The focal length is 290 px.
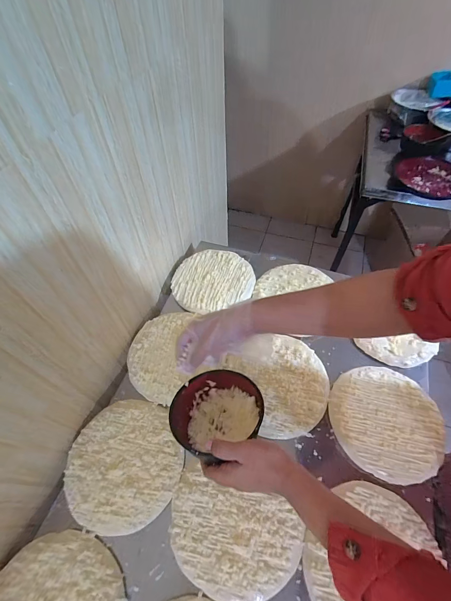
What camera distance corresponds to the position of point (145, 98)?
491 millimetres

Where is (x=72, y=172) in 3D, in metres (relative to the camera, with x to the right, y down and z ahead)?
(-0.201, -0.168, 0.382)

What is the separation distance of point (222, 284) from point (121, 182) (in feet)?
1.08

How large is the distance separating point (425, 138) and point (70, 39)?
121.2 cm

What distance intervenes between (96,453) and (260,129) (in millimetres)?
1517

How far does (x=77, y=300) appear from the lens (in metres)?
0.46

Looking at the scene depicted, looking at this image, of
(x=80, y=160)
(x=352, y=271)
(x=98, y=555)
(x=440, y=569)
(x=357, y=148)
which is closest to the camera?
(x=440, y=569)

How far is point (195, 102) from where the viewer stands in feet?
2.14

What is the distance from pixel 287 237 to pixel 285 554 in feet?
5.58

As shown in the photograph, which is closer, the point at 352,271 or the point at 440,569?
the point at 440,569

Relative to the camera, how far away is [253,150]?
5.140 ft

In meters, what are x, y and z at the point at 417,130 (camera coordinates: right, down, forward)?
(0.709, -0.629, 1.076)

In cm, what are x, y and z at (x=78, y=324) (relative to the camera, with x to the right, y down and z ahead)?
(-24.2, 4.0, 48.1)

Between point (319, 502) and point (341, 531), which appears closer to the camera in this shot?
point (341, 531)

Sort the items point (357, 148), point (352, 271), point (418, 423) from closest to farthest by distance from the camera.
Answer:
point (418, 423) < point (357, 148) < point (352, 271)

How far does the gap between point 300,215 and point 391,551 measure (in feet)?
6.14

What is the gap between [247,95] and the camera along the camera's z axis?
1275mm

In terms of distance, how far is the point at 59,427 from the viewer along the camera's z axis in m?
0.50

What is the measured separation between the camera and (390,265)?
1.76 m

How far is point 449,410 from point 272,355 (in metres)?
1.16

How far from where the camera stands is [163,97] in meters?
0.54

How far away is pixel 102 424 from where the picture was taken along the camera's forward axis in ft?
1.77

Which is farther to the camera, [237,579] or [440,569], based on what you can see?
[237,579]
